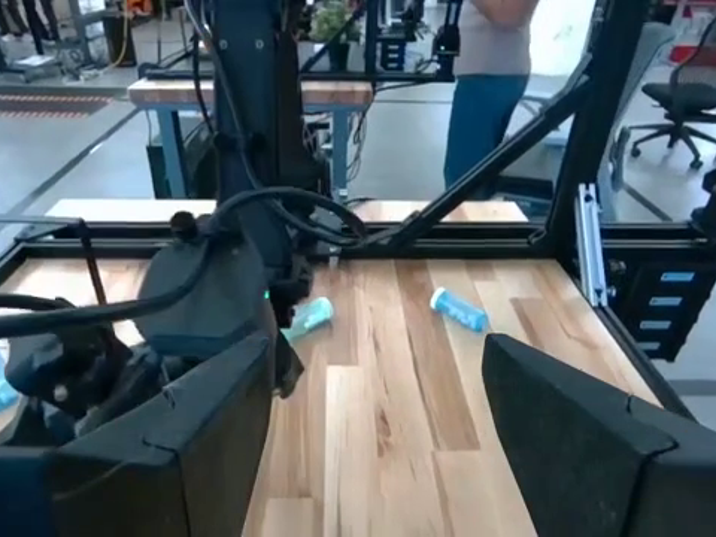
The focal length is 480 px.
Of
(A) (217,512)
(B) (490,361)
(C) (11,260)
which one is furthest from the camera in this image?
(C) (11,260)

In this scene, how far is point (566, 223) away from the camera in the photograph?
0.639 meters

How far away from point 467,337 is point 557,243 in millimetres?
225

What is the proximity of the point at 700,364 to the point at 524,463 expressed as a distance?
1.994 metres

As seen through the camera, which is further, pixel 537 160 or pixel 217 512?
pixel 537 160

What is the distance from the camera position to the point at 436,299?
0.555 metres

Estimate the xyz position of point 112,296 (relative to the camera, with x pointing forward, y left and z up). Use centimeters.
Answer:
(57.4, 29.7, -3.3)

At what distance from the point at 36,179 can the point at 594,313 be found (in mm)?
3121

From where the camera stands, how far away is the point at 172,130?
1.574 metres

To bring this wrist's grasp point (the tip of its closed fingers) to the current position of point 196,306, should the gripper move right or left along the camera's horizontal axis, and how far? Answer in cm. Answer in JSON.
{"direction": "left", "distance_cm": 8.9}

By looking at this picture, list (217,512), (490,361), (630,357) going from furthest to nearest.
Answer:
(630,357) > (490,361) > (217,512)

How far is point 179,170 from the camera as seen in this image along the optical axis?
165.1 centimetres

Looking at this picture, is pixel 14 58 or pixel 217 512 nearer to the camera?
pixel 217 512

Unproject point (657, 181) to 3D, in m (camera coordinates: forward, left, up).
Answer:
(3.070, -1.879, 0.549)

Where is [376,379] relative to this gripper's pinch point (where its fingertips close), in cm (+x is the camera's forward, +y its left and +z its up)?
(36.3, -1.1, -8.9)

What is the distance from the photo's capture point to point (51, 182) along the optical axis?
2738 millimetres

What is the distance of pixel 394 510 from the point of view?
0.359 m

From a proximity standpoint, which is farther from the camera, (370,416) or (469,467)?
(370,416)

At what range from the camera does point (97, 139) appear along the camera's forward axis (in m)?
3.357

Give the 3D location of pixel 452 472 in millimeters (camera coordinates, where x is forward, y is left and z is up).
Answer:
(389, -76, -164)

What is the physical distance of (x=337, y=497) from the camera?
0.366m

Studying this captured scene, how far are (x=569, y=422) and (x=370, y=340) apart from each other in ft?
1.471

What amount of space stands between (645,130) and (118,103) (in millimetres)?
4219

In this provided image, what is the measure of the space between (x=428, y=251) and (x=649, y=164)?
10.846 ft

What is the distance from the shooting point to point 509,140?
588 mm

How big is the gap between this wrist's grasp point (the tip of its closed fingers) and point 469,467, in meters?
0.327

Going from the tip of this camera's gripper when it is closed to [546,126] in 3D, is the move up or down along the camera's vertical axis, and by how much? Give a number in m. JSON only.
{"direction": "up", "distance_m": 0.185}
